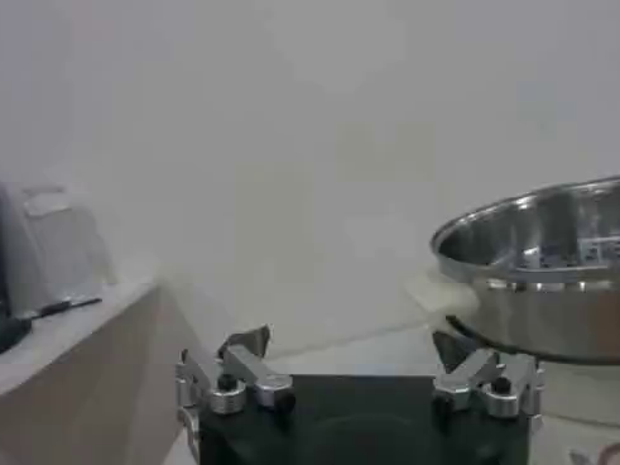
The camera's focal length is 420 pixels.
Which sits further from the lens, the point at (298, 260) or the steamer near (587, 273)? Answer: point at (298, 260)
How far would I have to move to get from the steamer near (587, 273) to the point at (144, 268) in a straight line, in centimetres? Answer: 72.6
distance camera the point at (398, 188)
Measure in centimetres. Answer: 69.3
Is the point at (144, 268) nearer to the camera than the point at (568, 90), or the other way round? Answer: point at (568, 90)
